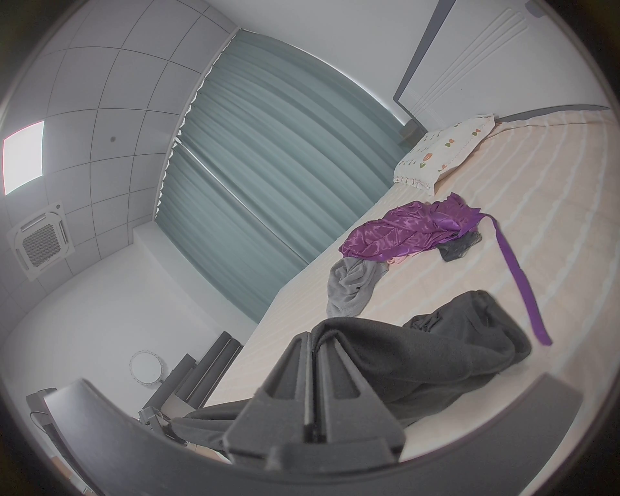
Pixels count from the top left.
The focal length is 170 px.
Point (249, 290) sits 2413 mm from the camera.
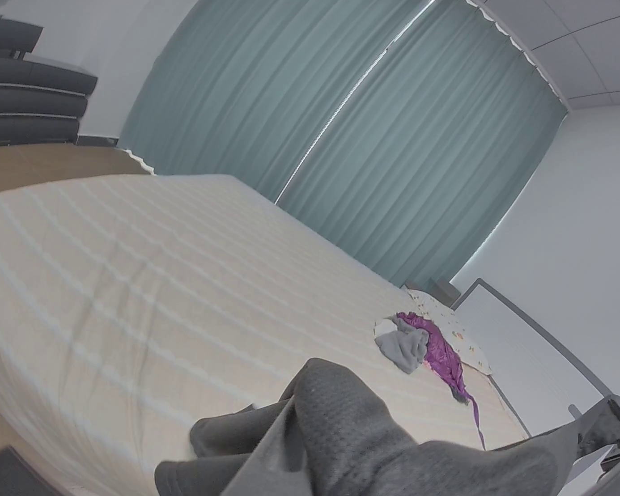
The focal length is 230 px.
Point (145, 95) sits 1626 mm from the camera.
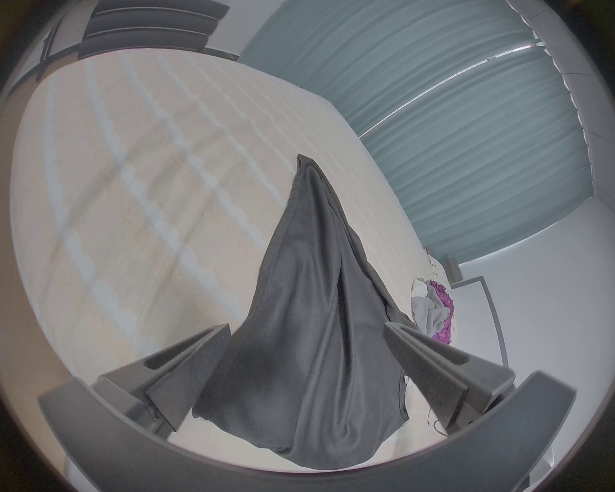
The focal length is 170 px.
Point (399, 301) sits 442 mm from the camera.
